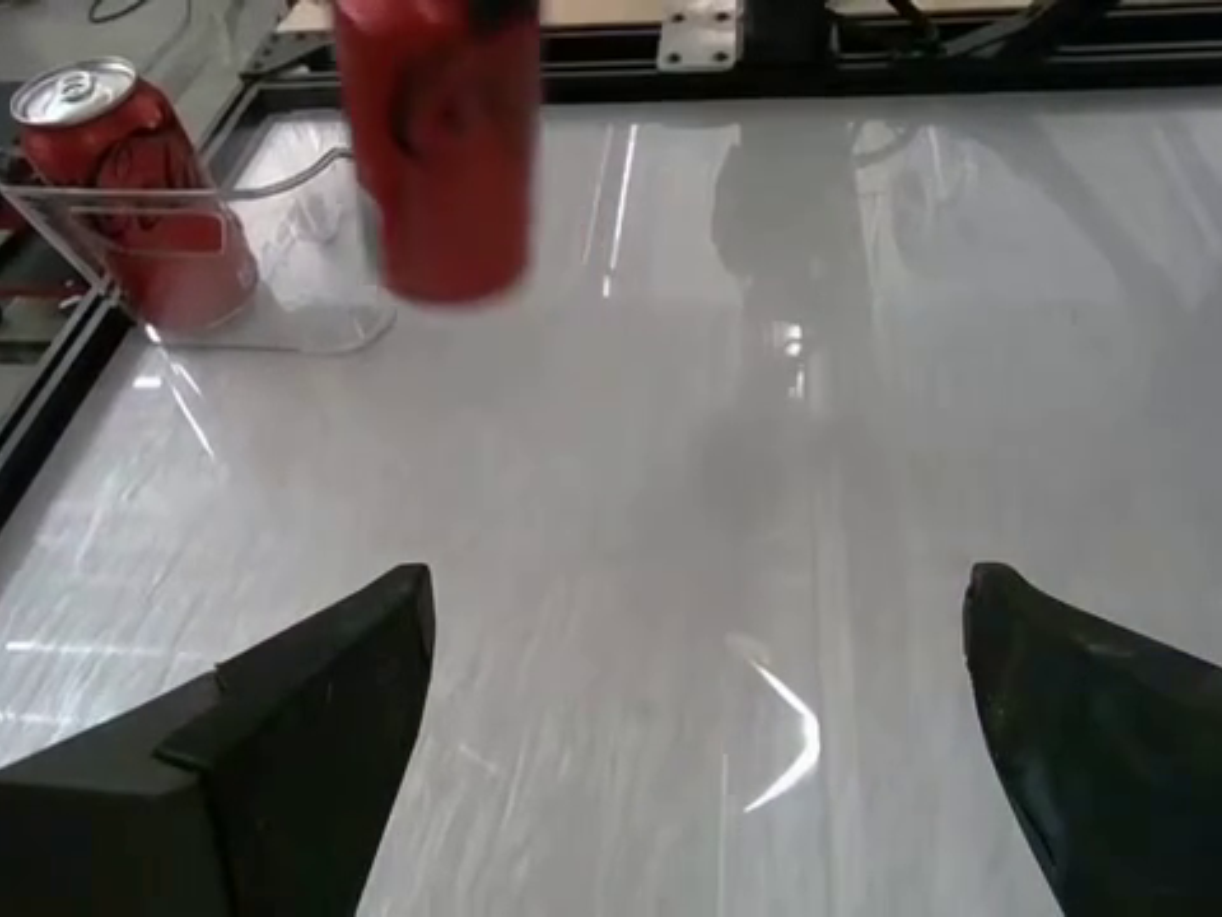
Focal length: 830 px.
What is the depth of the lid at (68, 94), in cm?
35.8
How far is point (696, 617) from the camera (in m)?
0.330
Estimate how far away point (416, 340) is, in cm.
44.0
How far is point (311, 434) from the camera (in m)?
0.405
